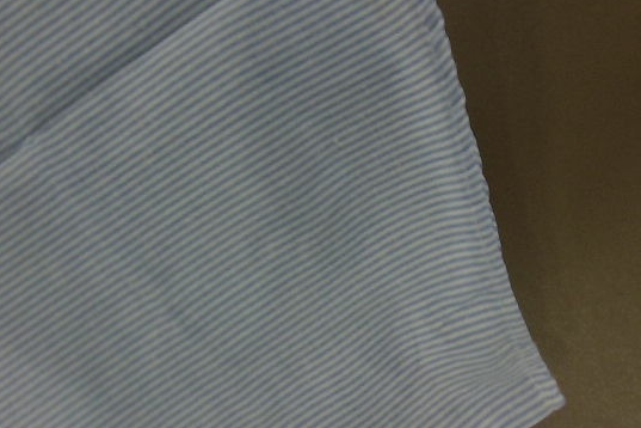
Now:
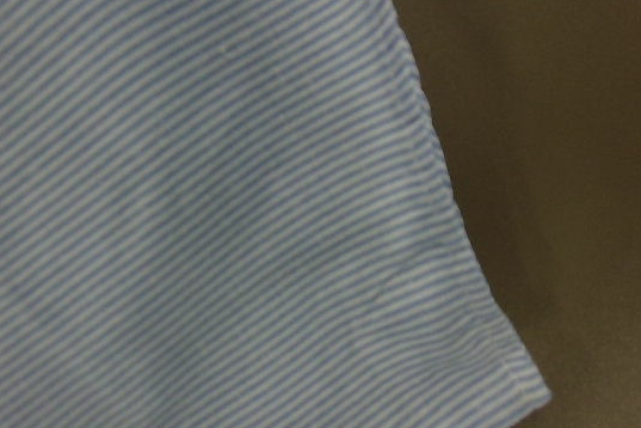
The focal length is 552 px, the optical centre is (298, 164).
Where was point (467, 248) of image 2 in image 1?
[511, 296]
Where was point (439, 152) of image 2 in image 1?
[494, 223]
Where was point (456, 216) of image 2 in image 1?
[505, 273]
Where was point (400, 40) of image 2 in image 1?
[470, 138]
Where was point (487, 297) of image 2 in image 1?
[524, 330]
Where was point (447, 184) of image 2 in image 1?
[500, 249]
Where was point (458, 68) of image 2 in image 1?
[513, 158]
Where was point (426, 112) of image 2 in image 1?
[487, 193]
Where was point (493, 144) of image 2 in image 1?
[536, 217]
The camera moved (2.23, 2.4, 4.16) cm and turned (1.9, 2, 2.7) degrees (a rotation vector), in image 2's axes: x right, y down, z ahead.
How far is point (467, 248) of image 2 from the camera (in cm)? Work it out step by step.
In image 1: (511, 296)
Lens distortion: small
With the camera's turn undone = (511, 296) rotated by (-1.9, -2, -2.7) degrees = (497, 304)
Disparity in y = 304 - 248 = 56 px
Pixels from centre = 304 - 164 = 140 px
Depth = (focal length × move down - pixels from centre × move ahead) / disparity = (552 × 2.4 - 140 × 4.16) / 56 = (1324.8 - 582.4) / 56 = 742.4 / 56 = 13.3 cm
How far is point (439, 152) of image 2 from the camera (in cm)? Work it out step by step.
In image 1: (494, 223)
Lens distortion: small
With the camera's turn undone = (494, 223) rotated by (-1.9, -2, -2.7) degrees = (476, 232)
Disparity in y = 232 - 152 = 80 px
Pixels from centre = 232 - 164 = 68 px
Depth = (focal length × move down - pixels from centre × move ahead) / disparity = (552 × 2.4 - 68 × 4.16) / 80 = (1324.8 - 282.88) / 80 = 1041.92 / 80 = 13.0 cm
